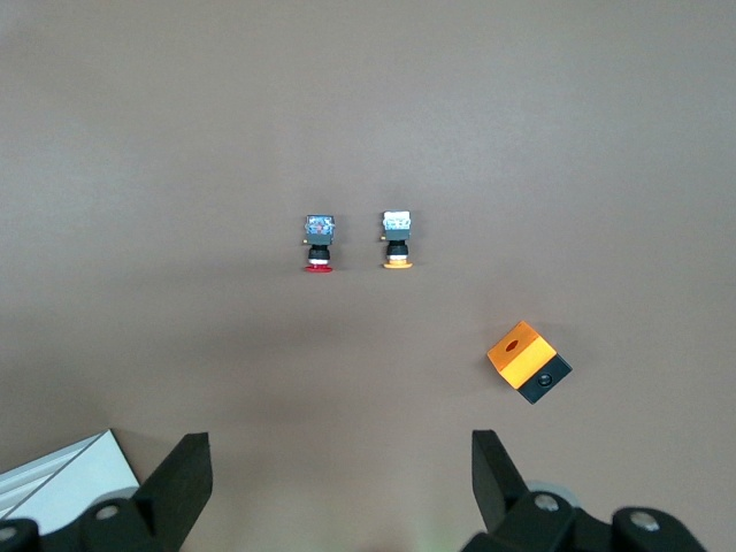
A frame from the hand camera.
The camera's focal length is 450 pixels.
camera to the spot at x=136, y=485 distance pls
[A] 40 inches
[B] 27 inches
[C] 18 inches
[B] 27 inches
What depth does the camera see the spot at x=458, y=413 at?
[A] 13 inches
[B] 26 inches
[B] 26 inches
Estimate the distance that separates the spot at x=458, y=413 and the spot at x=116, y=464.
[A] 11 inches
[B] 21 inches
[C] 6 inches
[B] 21 inches
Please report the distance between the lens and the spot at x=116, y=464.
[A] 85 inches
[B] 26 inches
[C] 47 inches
[B] 26 inches
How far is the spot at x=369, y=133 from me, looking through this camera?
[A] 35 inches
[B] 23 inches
[B] 23 inches
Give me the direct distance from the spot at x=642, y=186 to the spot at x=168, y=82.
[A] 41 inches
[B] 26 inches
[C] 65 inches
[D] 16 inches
[B] 26 inches
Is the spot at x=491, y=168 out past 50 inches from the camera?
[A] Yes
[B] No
[B] No
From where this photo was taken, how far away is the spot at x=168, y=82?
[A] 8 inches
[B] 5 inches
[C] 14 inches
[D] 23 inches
[D] 23 inches
